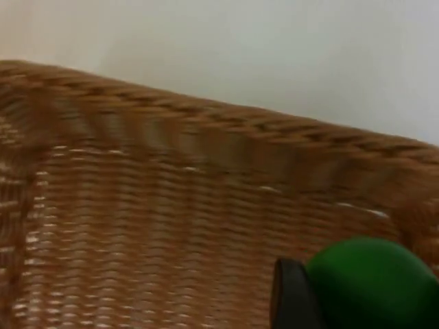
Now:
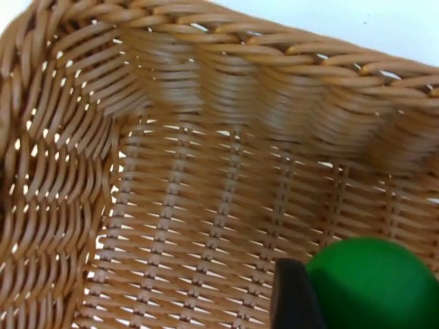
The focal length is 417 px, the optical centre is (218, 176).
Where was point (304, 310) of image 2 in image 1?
on the gripper
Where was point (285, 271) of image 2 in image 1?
on the gripper
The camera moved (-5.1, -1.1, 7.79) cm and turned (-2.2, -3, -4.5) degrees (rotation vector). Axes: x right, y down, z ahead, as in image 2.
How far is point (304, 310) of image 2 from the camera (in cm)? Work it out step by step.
Match in image 1: it moves with the camera, so can't triangulate
Depth by eye ≈ 9.1 cm
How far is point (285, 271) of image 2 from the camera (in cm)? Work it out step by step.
Match in image 1: it moves with the camera, so can't triangulate
Depth by eye ≈ 10.8 cm
